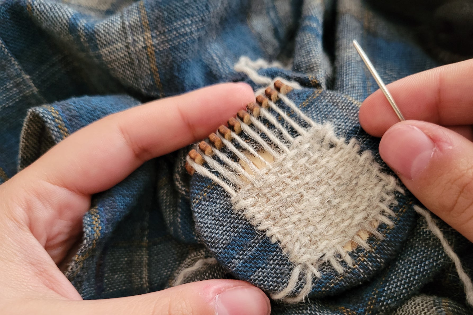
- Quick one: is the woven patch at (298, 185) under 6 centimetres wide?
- yes
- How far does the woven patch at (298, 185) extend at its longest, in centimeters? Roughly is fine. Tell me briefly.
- Approximately 5 centimetres.
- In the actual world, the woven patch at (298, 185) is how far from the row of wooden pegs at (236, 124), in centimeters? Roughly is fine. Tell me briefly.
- About 3 centimetres.
